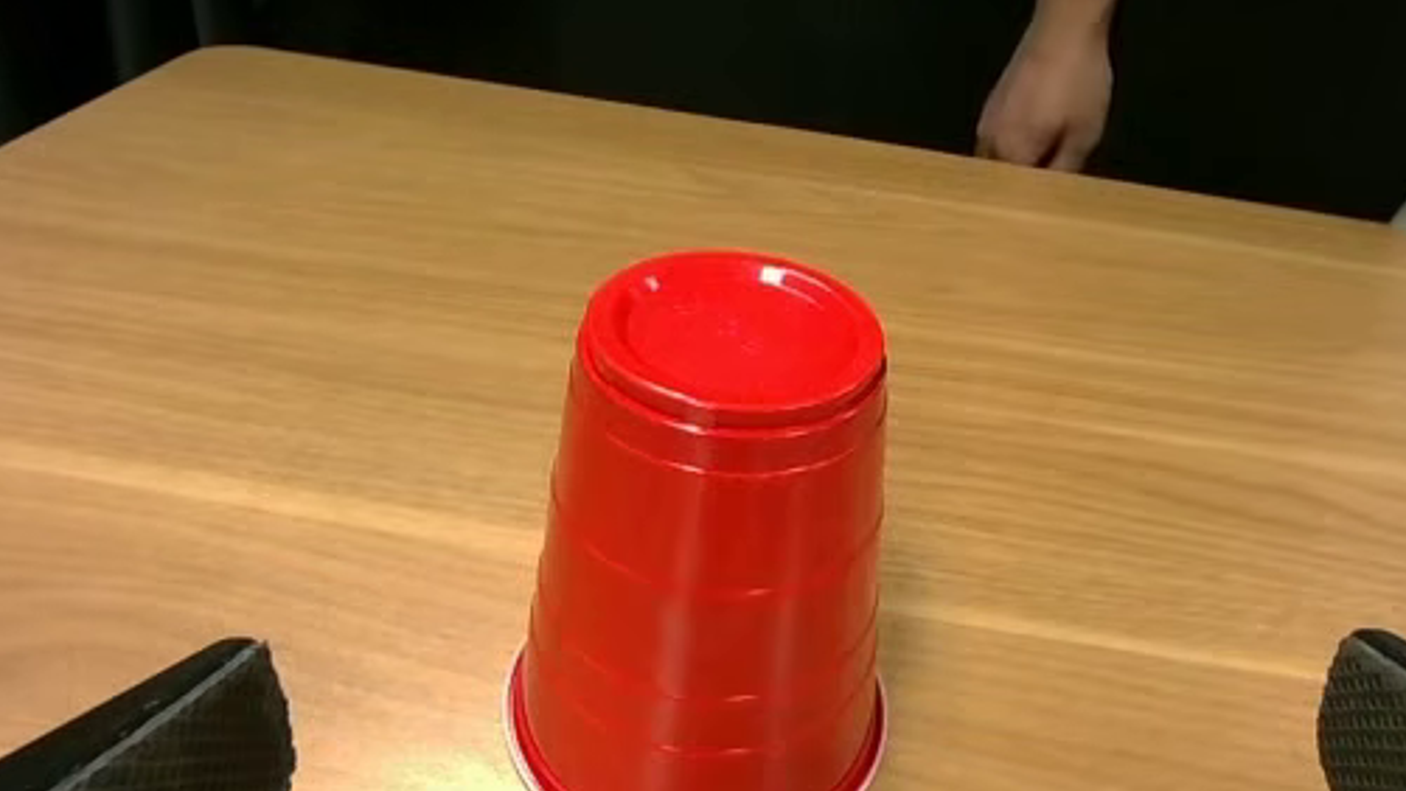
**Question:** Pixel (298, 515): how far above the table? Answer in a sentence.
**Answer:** Pixel (298, 515) is 0 millimetres above the table.

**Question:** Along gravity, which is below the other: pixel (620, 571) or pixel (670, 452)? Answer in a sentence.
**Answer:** Of pixel (620, 571) and pixel (670, 452), pixel (620, 571) is lower.

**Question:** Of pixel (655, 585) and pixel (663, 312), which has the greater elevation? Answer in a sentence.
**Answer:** Of pixel (655, 585) and pixel (663, 312), pixel (663, 312) is higher.

